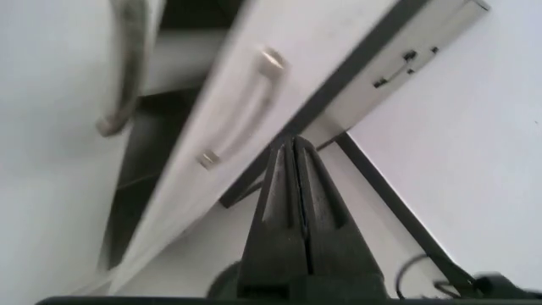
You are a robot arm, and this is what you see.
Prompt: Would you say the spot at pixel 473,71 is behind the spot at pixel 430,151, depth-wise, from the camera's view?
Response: no

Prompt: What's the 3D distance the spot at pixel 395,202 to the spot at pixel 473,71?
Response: 23.8 inches

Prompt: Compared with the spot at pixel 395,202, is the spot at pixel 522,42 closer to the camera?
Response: yes

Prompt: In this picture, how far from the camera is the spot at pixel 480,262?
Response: 43.5 inches

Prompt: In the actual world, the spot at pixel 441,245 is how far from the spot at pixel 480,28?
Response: 34.0 inches

